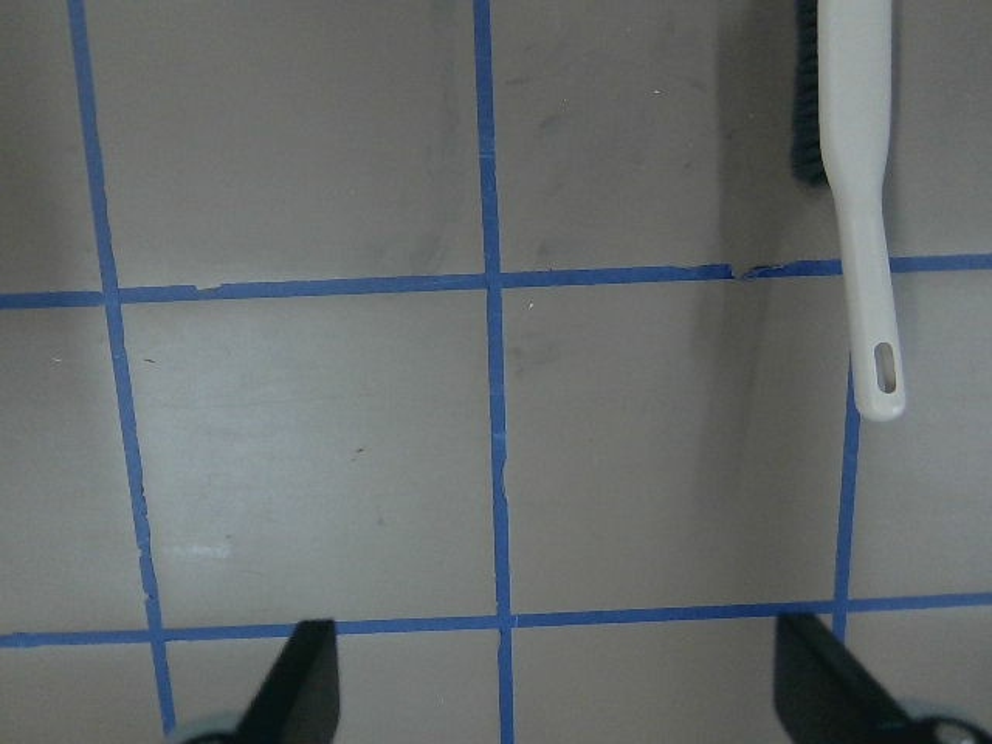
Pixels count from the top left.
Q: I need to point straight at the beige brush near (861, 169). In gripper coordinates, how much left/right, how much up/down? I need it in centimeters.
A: The in-plane displacement from the gripper axis to the beige brush near (861, 169) amounts to 18.7 cm right and 14.8 cm up.
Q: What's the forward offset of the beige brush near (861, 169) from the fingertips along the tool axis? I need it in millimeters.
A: Estimated 249 mm.
